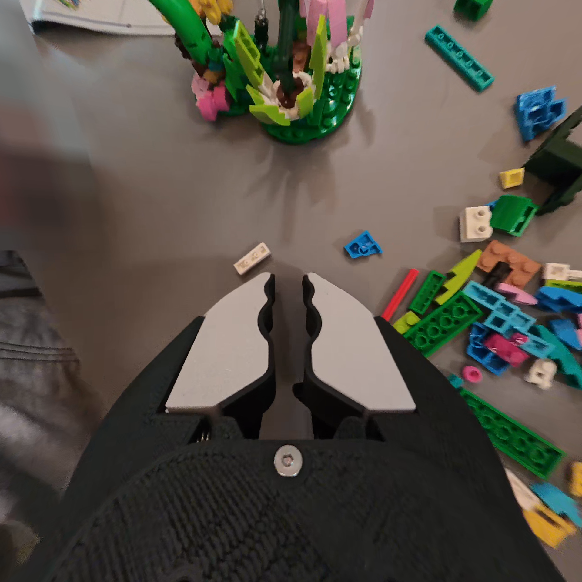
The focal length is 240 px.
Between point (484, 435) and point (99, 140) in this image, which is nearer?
point (484, 435)

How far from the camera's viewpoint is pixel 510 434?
0.383 ft

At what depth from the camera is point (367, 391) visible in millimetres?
68

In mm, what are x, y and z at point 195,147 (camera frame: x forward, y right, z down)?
(175, -68, -103)

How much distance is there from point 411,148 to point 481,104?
42mm

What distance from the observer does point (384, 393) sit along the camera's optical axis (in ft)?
0.219

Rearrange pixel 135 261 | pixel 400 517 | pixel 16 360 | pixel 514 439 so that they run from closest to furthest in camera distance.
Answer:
pixel 400 517 → pixel 514 439 → pixel 135 261 → pixel 16 360

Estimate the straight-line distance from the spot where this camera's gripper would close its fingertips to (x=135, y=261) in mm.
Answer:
119

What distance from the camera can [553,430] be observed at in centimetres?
11.8

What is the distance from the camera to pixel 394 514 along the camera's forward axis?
43 millimetres

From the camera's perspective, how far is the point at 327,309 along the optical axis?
9.9cm

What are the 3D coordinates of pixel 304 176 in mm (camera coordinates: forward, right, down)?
(155, 9, -73)

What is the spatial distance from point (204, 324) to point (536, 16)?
0.234m

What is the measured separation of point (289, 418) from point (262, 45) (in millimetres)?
221

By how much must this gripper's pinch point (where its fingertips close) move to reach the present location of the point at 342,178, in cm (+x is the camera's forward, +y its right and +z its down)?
(0.5, 3.2, -6.1)

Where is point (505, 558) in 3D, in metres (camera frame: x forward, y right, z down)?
(0.038, 0.034, 0.042)

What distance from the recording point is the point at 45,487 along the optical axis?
0.177 meters

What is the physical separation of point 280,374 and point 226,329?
0.238 feet

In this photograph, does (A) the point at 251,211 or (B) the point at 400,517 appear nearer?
(B) the point at 400,517

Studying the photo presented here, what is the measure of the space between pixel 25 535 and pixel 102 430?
0.203 meters

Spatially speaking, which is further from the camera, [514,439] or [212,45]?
[212,45]

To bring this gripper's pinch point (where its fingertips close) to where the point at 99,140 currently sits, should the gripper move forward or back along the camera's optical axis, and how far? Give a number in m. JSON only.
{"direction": "forward", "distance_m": 0.051}

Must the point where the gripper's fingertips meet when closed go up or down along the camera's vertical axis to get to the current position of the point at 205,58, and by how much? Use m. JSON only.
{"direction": "up", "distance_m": 0.134}

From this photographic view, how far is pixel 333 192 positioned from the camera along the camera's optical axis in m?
0.150

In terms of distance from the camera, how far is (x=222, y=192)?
168 millimetres

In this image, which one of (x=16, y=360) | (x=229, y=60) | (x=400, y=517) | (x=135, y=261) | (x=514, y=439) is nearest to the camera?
(x=400, y=517)

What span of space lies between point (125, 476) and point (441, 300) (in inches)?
5.45
